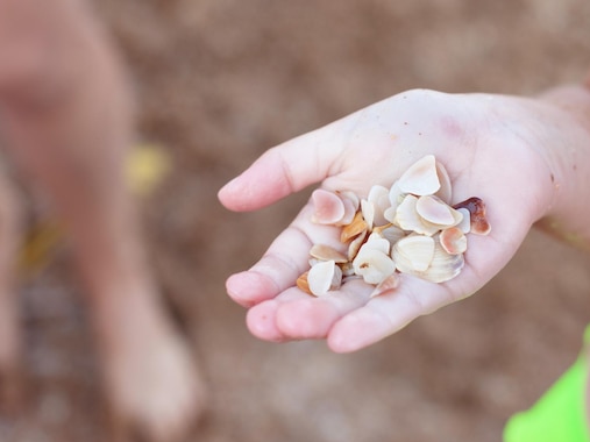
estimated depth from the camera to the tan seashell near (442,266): 43.4 cm
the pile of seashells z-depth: 46.0 cm
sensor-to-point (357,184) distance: 45.9 cm
